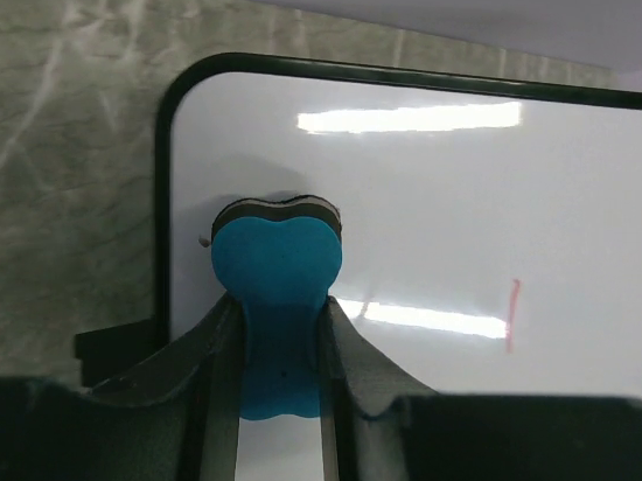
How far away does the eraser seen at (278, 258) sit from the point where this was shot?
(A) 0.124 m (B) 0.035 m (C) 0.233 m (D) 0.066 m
A
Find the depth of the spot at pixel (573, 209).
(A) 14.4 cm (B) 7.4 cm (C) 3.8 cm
A
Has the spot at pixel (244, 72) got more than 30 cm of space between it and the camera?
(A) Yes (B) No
B
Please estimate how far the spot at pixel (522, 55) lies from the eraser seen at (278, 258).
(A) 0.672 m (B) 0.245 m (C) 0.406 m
C
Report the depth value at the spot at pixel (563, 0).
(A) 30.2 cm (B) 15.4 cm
A
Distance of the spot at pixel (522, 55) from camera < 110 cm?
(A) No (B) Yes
B
